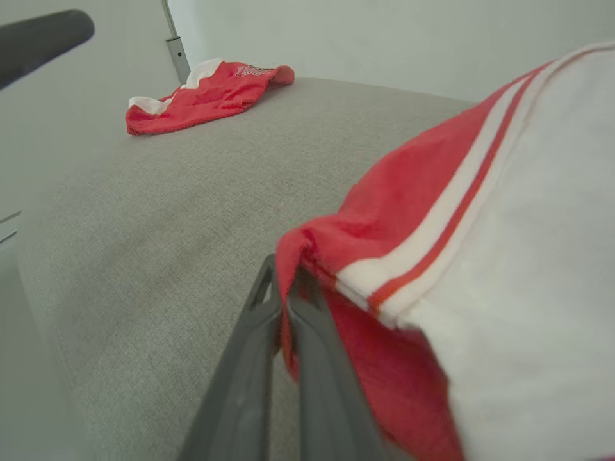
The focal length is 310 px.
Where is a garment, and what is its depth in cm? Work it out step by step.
Location: (227, 85)
Opposite edges: (126, 113), (291, 68)
Span in the image = √((291 - 126)² + (113 - 68)²) = 171 px
Physical span ≈ 25.5 cm
Depth = focal length × physical span / span in the image = 310 × 25.5 / 171 = 46.2 cm
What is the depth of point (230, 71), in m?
0.49
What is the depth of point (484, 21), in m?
0.45
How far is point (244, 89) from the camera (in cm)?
44.0
